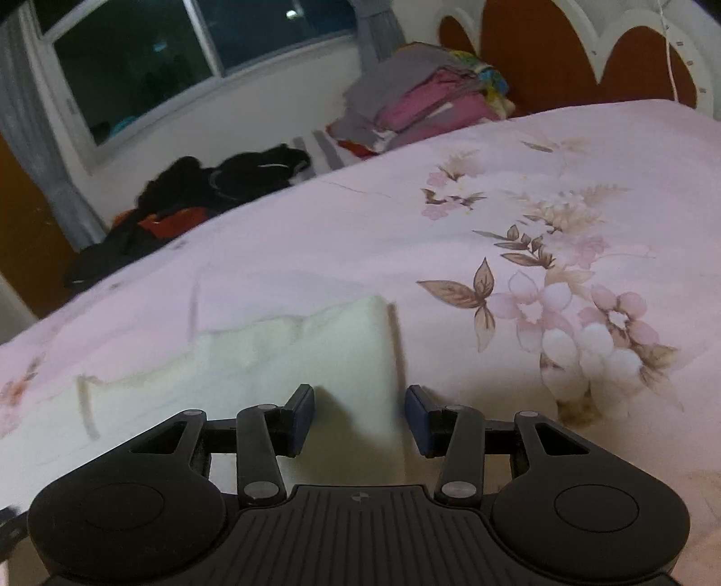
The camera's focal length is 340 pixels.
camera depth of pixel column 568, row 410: 0.134 metres.
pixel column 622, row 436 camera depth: 0.114 metres.
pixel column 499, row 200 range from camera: 0.245 metres.
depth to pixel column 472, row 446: 0.074 metres.
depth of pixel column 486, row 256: 0.210 metres.
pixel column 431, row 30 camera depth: 1.229 metres.
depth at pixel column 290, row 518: 0.049 metres.
